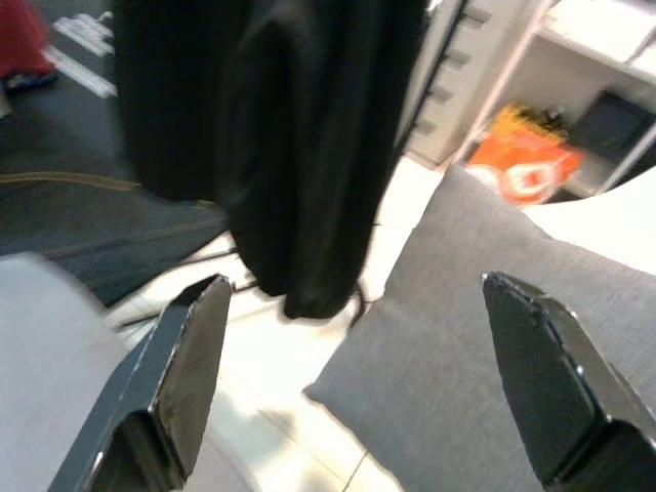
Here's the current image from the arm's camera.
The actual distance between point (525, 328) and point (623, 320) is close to 10 inches.
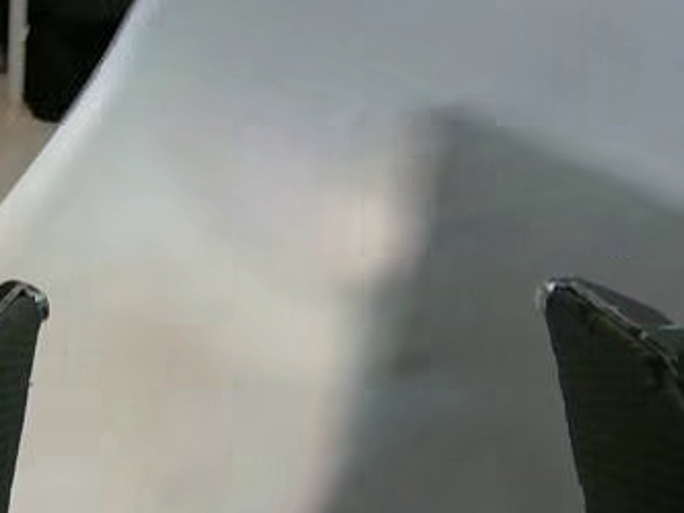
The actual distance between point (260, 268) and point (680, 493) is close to 16 inches.
